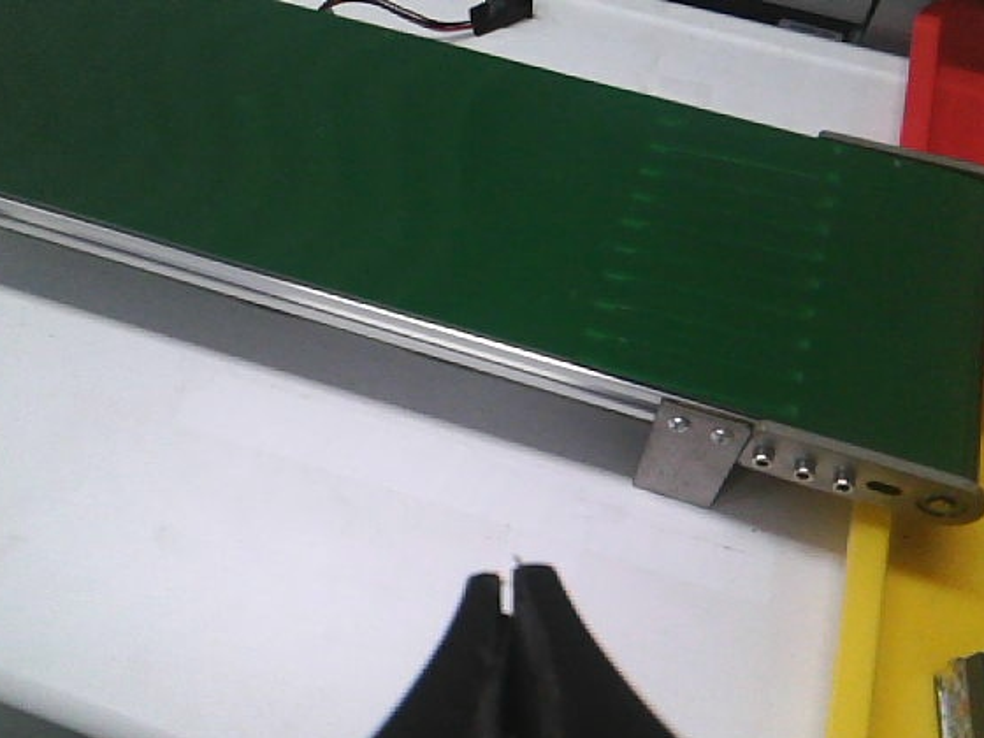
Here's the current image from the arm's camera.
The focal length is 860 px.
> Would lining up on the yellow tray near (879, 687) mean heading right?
Yes.
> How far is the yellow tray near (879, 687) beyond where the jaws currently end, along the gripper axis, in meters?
0.17
